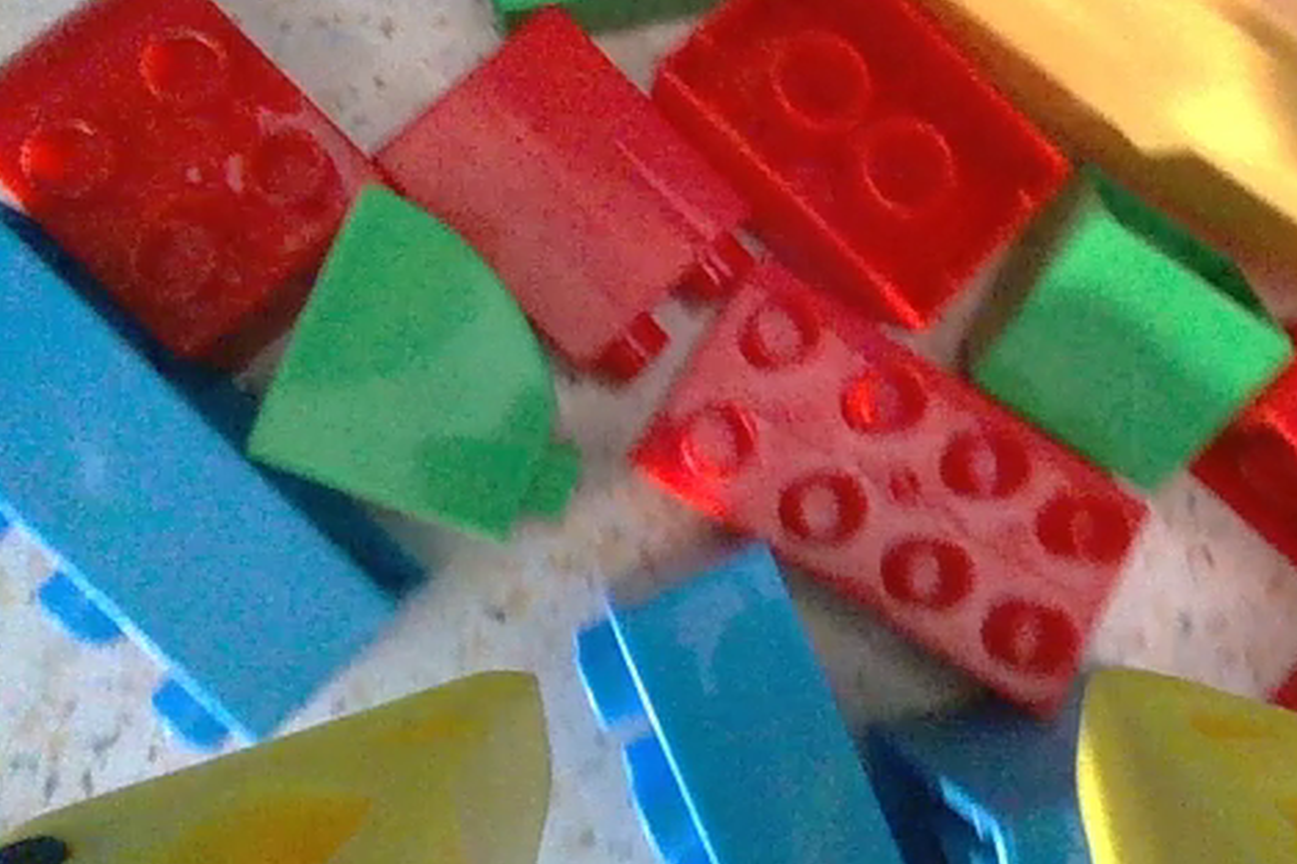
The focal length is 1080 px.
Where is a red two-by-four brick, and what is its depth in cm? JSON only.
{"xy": [889, 478], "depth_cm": 13.7}
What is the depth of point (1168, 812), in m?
0.073
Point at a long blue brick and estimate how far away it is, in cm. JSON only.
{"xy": [131, 478], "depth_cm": 10.8}
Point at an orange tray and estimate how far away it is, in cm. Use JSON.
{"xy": [1154, 106], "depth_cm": 13.6}
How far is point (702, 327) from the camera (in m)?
0.155
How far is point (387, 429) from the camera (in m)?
0.115
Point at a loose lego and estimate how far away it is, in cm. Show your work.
Position in the image: (738, 299)
Opposite edges: (689, 362), (1101, 609)
Size in the image = √((1101 - 689)² + (609 - 362)²) = 480 px
Physical size ≈ 6.2 cm
Distance from the camera = focal length × physical size / size in the image = 1080 × 6.2 / 480 = 13.9 cm
